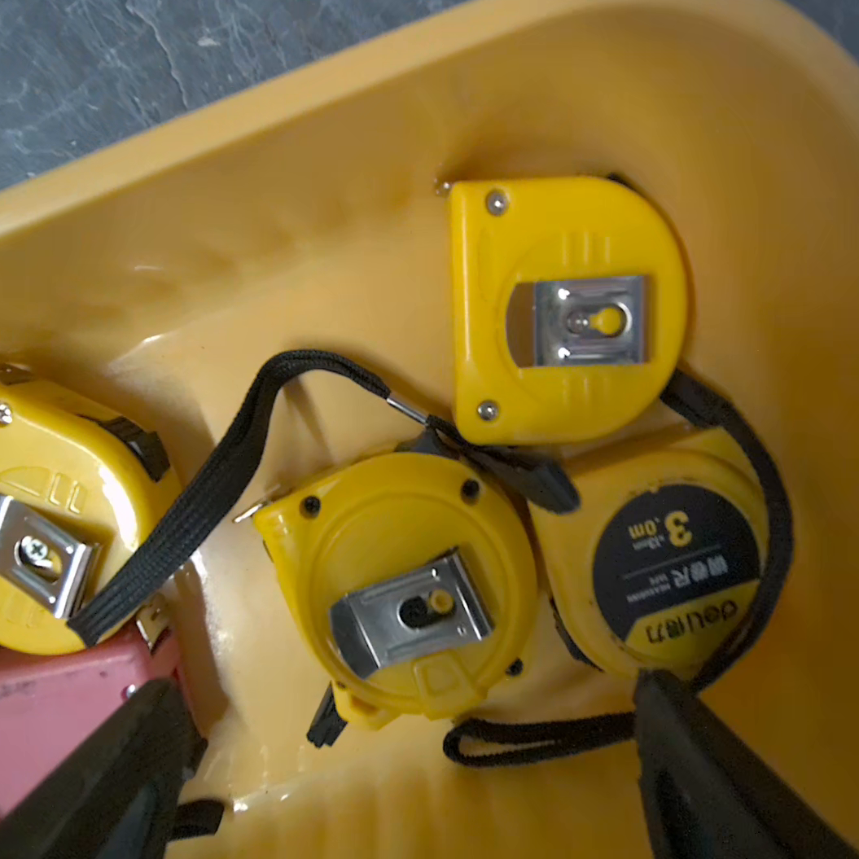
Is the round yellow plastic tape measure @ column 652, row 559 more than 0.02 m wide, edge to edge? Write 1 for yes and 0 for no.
1

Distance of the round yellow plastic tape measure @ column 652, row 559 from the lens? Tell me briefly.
Roughly 0.130 m.

